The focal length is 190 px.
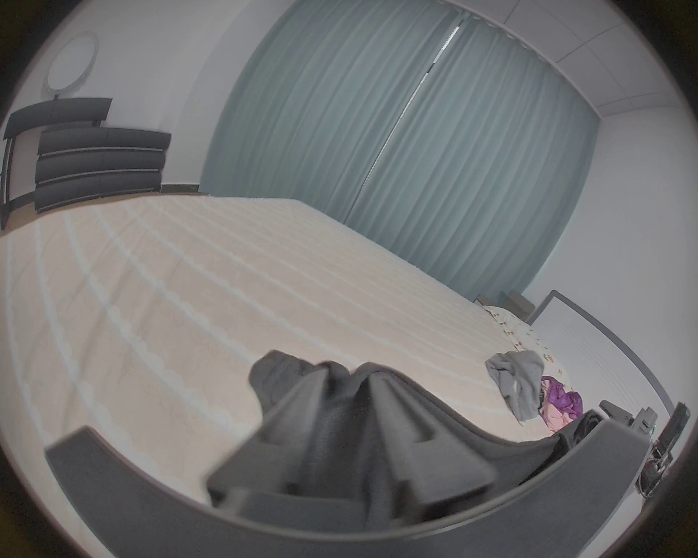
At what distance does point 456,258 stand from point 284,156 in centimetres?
162.8

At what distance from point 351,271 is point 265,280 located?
28.3 cm

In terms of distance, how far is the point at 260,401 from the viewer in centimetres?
15.8

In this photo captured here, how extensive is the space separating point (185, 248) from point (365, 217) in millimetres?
1283

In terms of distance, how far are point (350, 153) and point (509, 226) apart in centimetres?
137.9

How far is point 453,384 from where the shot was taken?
1.042 ft

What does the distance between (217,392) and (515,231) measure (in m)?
1.890

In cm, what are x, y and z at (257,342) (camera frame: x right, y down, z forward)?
(-11.2, 7.9, 21.3)

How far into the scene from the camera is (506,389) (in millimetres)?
343

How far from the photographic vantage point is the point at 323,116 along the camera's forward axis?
117.6 cm

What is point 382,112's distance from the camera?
3.588ft

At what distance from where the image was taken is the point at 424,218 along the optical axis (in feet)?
4.344

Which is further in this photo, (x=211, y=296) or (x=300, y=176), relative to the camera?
(x=300, y=176)

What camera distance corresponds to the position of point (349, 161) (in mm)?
1277

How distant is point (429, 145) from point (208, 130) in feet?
6.593

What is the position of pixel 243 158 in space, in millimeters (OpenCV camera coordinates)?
(-963, -1101, 1406)

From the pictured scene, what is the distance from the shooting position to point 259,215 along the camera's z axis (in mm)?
596

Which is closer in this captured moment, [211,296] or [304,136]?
[211,296]

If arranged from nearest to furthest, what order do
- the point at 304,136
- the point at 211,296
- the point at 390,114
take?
the point at 211,296 < the point at 390,114 < the point at 304,136

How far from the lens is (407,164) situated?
120.9cm

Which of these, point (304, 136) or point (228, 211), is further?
point (304, 136)

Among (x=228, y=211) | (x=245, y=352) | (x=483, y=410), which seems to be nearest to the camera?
(x=245, y=352)

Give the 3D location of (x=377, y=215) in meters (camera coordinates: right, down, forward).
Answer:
(0.220, -0.479, 1.389)
